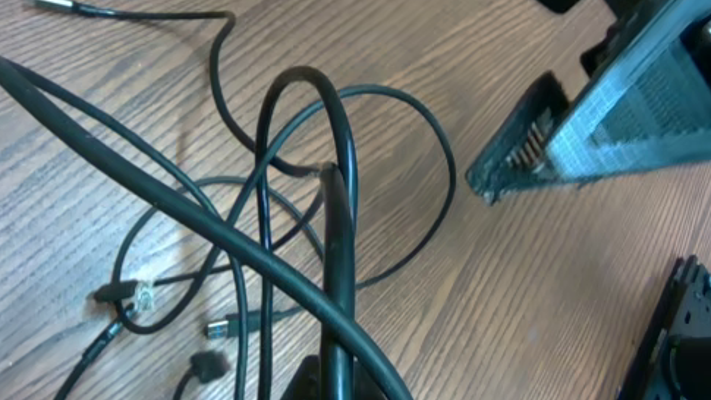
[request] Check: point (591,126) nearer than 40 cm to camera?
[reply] yes
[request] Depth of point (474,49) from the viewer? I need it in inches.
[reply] about 20.1 in
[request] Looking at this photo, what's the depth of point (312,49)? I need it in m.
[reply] about 0.409 m
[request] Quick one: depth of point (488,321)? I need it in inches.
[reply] about 16.0 in
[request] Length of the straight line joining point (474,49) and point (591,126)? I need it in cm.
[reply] about 38.0 cm
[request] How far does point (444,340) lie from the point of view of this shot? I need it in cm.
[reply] about 37.9 cm
